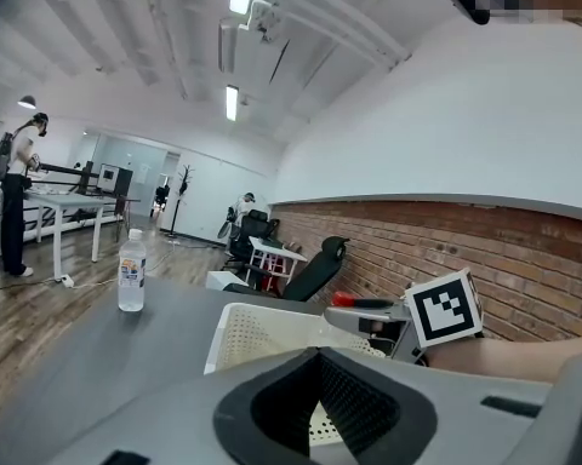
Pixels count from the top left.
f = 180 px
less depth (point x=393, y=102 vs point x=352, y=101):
point x=393, y=102
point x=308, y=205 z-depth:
2.52m
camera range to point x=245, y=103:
3.08m
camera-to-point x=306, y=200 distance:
2.32m
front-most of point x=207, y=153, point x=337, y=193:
point x=337, y=193
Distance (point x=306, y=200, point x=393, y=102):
1.43m
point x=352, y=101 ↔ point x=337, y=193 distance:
1.29m
